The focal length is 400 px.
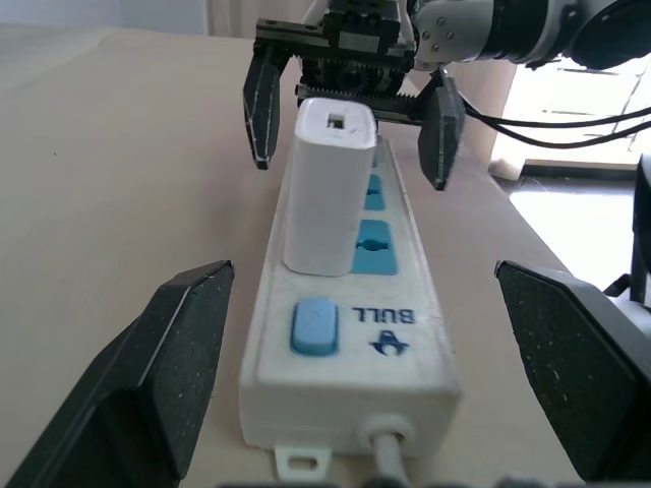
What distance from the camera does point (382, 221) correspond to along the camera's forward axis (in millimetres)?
157

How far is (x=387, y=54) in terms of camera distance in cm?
18.6

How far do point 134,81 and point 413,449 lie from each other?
17.47 inches

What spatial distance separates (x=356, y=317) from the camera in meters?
0.117

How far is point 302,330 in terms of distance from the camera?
10.7cm

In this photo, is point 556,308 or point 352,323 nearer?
point 556,308

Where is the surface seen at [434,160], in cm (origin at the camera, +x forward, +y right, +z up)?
(16.2, 4.4, 3.5)

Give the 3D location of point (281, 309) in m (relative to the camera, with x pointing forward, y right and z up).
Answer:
(0.117, -0.013, -0.019)

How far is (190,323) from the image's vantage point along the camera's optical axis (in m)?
0.073

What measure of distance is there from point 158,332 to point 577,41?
33.3 cm

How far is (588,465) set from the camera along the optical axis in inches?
2.65

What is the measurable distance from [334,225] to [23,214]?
187mm

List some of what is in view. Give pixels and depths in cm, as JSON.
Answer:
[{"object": "charger", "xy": [328, 187], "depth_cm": 11.2}, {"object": "strip", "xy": [357, 325], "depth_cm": 11.5}]

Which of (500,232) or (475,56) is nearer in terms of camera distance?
(500,232)

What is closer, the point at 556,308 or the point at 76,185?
the point at 556,308

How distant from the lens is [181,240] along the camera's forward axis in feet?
0.653

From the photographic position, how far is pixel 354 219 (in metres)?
0.119
